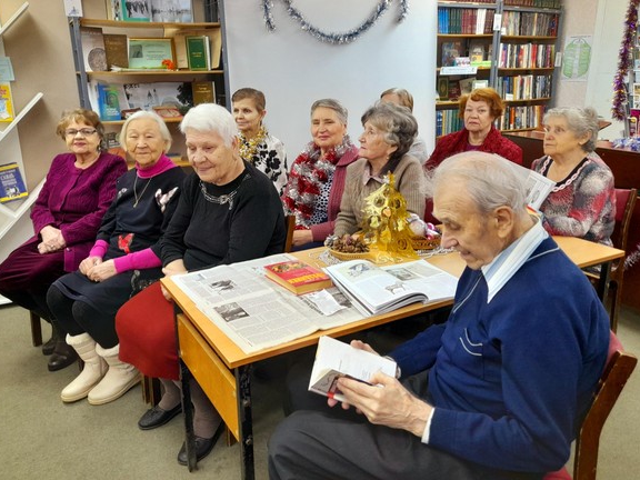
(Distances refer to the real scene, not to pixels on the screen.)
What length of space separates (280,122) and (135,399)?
271 centimetres

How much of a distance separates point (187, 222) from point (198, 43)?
204 centimetres

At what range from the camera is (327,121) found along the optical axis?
2809 mm

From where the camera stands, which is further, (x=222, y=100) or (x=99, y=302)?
(x=222, y=100)

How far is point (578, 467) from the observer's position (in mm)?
1165

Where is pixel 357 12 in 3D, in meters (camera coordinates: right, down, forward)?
(0.33, -1.99, 4.44)

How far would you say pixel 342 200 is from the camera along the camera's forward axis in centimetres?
245

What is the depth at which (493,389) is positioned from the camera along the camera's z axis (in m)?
1.13

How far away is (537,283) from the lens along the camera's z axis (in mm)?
1043

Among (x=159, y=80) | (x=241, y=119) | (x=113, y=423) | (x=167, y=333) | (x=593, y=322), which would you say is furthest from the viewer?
(x=159, y=80)

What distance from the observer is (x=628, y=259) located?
2955 mm

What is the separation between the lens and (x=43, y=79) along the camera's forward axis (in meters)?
3.40

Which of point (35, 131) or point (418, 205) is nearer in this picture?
point (418, 205)

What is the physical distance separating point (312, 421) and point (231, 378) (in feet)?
0.88

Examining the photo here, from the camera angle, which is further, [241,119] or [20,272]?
[241,119]

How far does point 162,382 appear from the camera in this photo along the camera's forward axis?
217 cm

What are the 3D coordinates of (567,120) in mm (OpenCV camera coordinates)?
(1212, -586, 2482)

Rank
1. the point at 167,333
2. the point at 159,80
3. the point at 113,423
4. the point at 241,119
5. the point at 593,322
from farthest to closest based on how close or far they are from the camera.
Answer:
the point at 159,80 > the point at 241,119 > the point at 113,423 > the point at 167,333 > the point at 593,322

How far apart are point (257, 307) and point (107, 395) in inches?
49.1

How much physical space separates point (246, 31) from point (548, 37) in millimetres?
3615

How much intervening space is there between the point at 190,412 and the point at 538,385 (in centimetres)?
127

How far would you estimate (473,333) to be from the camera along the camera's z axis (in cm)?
117

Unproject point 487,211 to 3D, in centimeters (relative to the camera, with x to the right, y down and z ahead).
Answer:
(37, -6, 111)
